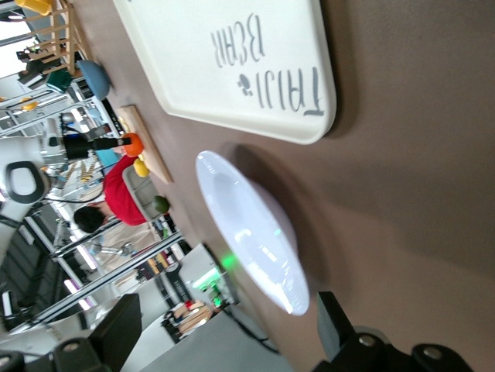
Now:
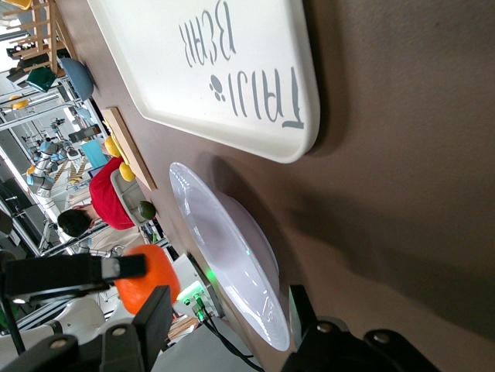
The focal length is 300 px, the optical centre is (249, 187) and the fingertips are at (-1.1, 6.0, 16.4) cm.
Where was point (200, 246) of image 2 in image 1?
[224, 229]
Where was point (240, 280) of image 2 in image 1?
[261, 257]
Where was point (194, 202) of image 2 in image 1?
[220, 188]
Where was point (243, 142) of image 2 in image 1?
[267, 129]
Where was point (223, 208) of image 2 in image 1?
[252, 186]
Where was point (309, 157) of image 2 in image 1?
[327, 139]
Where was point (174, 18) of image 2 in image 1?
[207, 26]
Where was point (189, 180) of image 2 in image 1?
[217, 166]
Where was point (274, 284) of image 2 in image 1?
[297, 255]
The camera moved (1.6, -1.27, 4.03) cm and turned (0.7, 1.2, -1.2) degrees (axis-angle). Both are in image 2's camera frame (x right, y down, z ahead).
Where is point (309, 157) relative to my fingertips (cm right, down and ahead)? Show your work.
Same point in image 1: (327, 139)
Lens distortion: small
Corrected for the turn = (327, 139) rotated by (-0.7, -1.2, 1.2) degrees = (321, 145)
Disparity in x = 321 - 309 = 12 px
Pixels from centre = 321 - 249 = 72 px
Depth = (focal length · move right - pixels from centre · move ahead) / disparity = (300 · 1.6 - 72 · 4.03) / 12 = (480 - 290.16) / 12 = 189.84 / 12 = 15.8 cm
Right of the camera = (x - centre x) · depth / focal length = (309 - 249) · 15.8 / 300 = 3.2 cm
Down from the camera = (y - centre y) · depth / focal length = (157 - 187) · 15.8 / 300 = -1.6 cm
Offset = (right, down, depth) - fingertips = (3.2, -1.6, 15.8) - (-1.1, 6.0, 16.4) = (4.3, -7.6, -0.6) cm
Would closing now pinch that exact spot? no
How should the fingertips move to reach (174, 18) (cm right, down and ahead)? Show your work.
Same point in image 1: (207, 26)
Lens distortion: small
Corrected for the turn = (207, 26) rotated by (-0.7, -1.2, 1.2) degrees = (204, 29)
Disparity in x = 204 - 174 = 30 px
Pixels from centre = 204 - 249 = -45 px
Depth = (focal length · move right - pixels from centre · move ahead) / disparity = (300 · 1.6 - (-45) · 4.03) / 30 = (480 - (-181.35)) / 30 = 661.35 / 30 = 22.0 cm
Right of the camera = (x - centre x) · depth / focal length = (174 - 249) · 22.0 / 300 = -5.5 cm
Down from the camera = (y - centre y) · depth / focal length = (18 - 187) · 22.0 / 300 = -12.4 cm
Offset = (right, down, depth) - fingertips = (-5.5, -12.4, 22.0) - (-1.1, 6.0, 16.4) = (-4.4, -18.4, 5.6) cm
Would closing now pinch that exact spot? no
